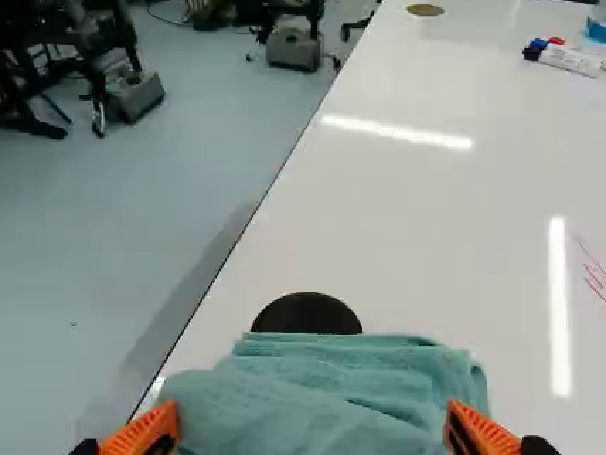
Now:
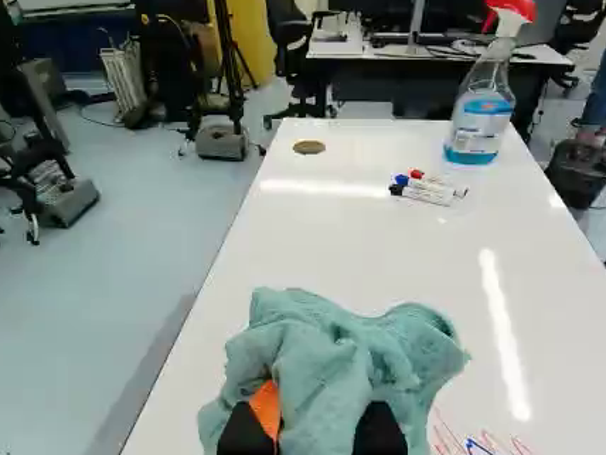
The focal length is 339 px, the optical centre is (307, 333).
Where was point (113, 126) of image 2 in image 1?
[181, 26]
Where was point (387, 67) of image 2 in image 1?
out of view
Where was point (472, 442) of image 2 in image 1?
out of view
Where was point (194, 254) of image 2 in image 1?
[257, 163]
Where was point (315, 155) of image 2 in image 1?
[432, 17]
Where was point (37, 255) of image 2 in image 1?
[103, 147]
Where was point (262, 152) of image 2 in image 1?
[337, 63]
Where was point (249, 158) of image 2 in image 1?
[321, 69]
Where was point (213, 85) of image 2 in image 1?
out of view
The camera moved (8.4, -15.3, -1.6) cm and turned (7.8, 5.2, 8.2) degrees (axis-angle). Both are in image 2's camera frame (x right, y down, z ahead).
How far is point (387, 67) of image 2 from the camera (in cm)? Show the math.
In image 1: out of view, so can't triangulate
Depth by eye ~ 155.3 cm
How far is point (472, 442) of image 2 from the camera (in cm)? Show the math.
In image 1: out of view, so can't triangulate
Depth by eye ~ 34.3 cm
